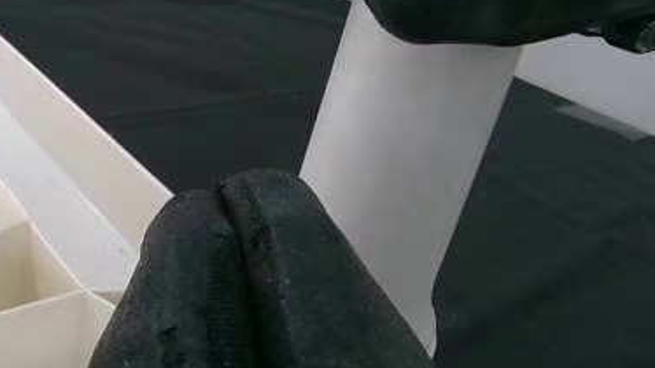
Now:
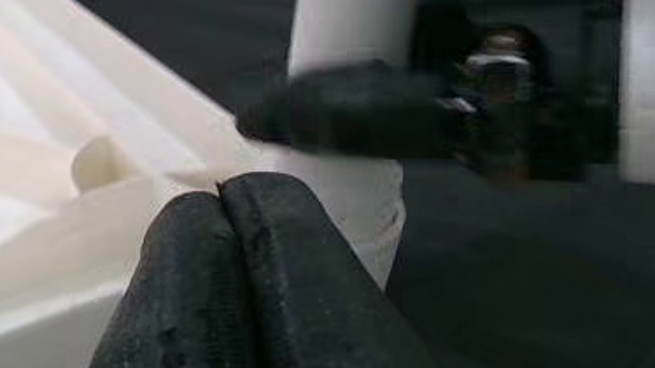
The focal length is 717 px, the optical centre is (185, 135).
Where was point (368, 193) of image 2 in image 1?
hidden
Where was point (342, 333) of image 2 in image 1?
on the gripper
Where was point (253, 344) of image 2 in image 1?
on the gripper
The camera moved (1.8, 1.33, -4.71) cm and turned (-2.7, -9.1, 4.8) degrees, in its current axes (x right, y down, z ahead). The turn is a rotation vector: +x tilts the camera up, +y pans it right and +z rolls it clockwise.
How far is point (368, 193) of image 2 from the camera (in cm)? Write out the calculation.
In image 1: hidden, so can't triangulate
Depth ≈ 21.5 cm
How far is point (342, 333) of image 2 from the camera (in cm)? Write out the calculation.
In image 1: it moves with the camera, so can't triangulate
Depth ≈ 6.4 cm
